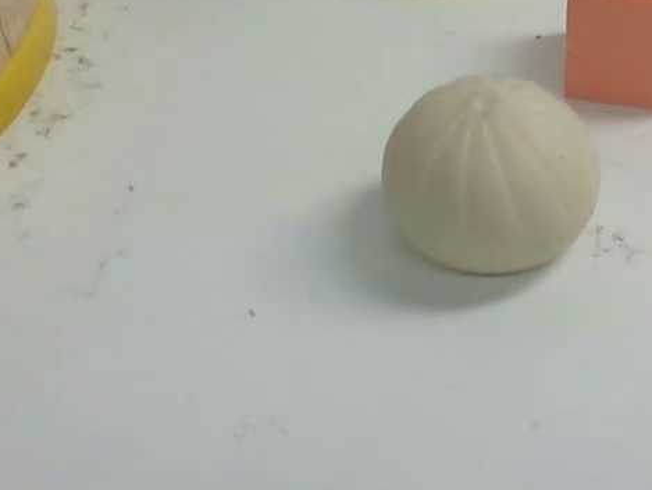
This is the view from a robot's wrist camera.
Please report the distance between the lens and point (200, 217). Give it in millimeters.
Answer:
336 millimeters
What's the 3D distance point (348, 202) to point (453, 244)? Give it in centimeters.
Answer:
4.7 centimeters
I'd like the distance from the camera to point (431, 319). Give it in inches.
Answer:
11.8 inches
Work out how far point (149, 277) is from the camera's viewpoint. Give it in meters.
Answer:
0.321 meters
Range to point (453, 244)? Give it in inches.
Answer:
11.6 inches
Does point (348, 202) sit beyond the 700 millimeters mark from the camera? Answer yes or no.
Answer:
No
